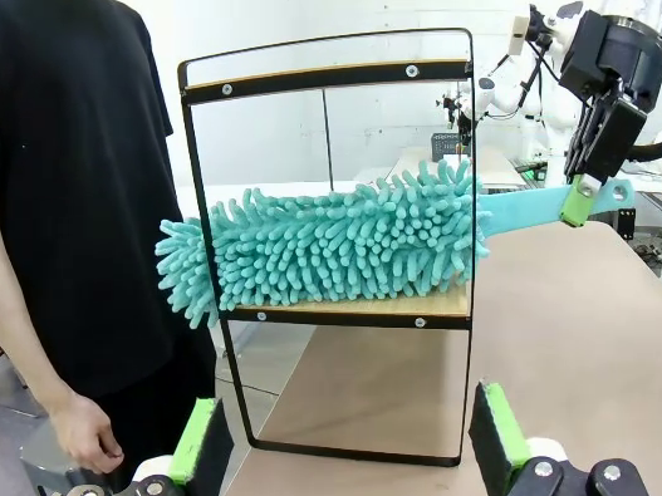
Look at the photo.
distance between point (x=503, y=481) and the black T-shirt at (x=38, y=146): 52.7 cm
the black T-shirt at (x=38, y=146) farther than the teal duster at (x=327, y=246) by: 10.2 cm
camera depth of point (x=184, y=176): 196.4 cm
